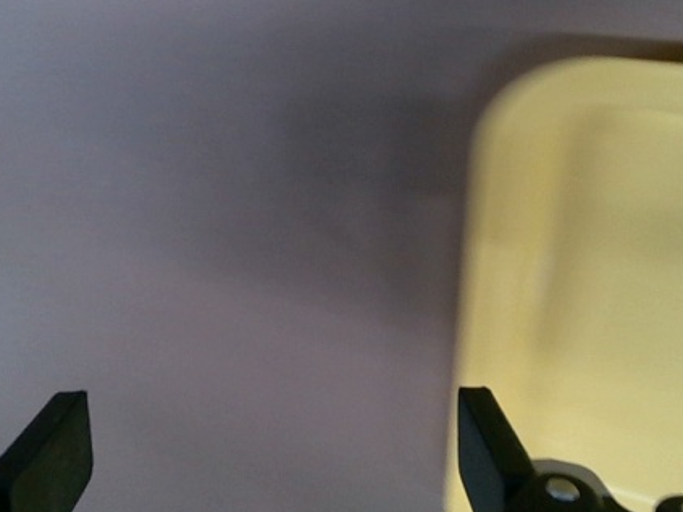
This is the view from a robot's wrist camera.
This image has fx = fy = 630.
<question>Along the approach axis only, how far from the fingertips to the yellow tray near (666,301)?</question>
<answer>Roughly 2.7 in</answer>
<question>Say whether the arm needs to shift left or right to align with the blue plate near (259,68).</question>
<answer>I'd need a view that shows the blue plate, and this one doesn't.</answer>
